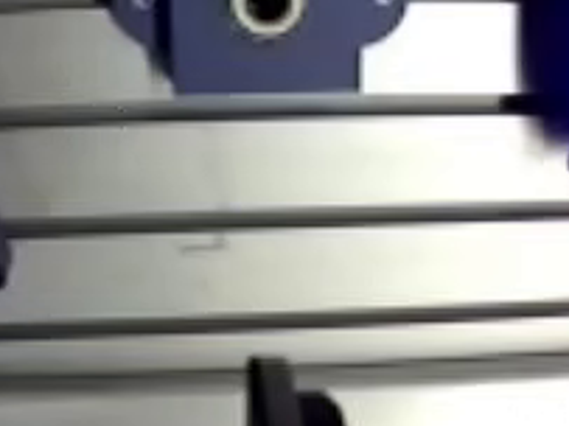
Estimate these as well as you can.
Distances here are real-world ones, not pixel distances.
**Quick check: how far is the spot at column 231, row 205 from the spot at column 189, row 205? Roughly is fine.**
2 centimeters

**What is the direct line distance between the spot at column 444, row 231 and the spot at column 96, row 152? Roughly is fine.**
16 centimeters

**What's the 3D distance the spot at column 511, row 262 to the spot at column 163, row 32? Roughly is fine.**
19 centimeters

